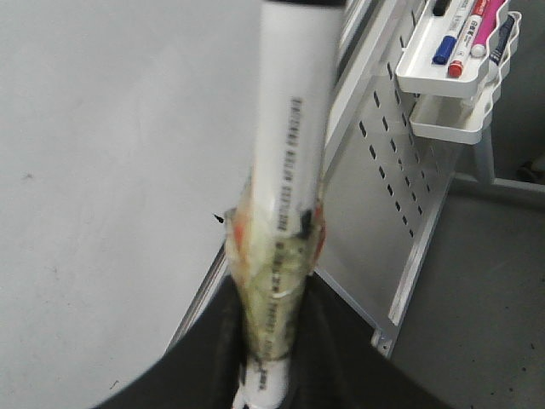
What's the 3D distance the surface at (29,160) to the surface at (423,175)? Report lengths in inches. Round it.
I'd say 22 inches.
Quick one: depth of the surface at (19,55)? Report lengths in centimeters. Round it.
17 centimeters, roughly.
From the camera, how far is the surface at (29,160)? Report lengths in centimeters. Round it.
About 18 centimeters.
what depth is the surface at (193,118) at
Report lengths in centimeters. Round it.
It's 24 centimeters away.
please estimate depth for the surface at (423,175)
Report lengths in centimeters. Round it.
It's about 62 centimeters away.
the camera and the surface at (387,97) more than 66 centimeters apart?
No
